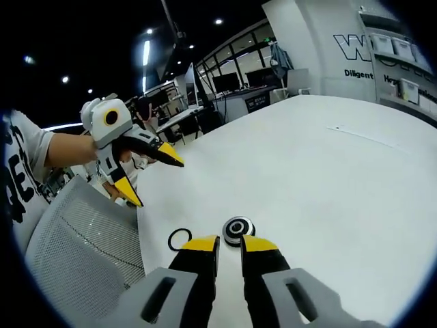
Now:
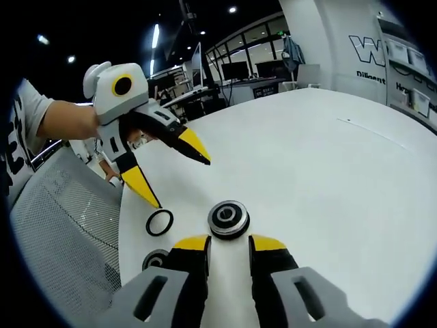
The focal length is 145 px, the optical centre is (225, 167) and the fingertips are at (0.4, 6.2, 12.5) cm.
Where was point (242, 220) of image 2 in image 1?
[249, 231]
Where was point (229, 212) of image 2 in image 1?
[239, 225]
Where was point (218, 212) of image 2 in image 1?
[230, 226]
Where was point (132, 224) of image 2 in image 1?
[153, 243]
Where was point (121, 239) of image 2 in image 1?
[145, 258]
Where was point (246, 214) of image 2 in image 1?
[252, 226]
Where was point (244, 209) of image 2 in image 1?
[250, 222]
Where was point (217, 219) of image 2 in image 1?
[230, 232]
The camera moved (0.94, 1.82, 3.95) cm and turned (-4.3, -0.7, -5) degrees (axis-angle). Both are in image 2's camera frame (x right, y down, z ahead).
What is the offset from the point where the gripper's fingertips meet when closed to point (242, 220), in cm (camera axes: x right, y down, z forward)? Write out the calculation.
Match in image 1: (249, 231)
Lens distortion: small
Without the rotation = (249, 231) rotated by (4.3, 0.7, 5) degrees = (245, 220)
Disparity in x = 245 - 242 = 3 px, too small to triangulate
Depth: about 13.1 cm
Right of the camera: about 1.6 cm
Down from the camera: about 5.0 cm
Offset = (right, down, depth) - fingertips = (1.6, 5.0, 13.1) - (0.4, 6.2, 12.5) = (1.2, -1.2, 0.6) cm
Would the fingertips close on that exact spot? maybe
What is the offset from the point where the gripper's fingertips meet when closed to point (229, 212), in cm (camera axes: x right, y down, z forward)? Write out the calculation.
Match in image 1: (239, 225)
Lens distortion: small
Without the rotation = (239, 225) rotated by (4.3, 0.7, 5) degrees = (236, 214)
Disparity in x = 236 - 229 = 7 px, too small to triangulate
Depth: about 14.1 cm
Right of the camera: about 0.5 cm
Down from the camera: about 4.5 cm
Offset = (right, down, depth) - fingertips = (0.5, 4.5, 14.1) - (0.4, 6.2, 12.5) = (0.1, -1.7, 1.6) cm
Would the fingertips close on that exact spot? no
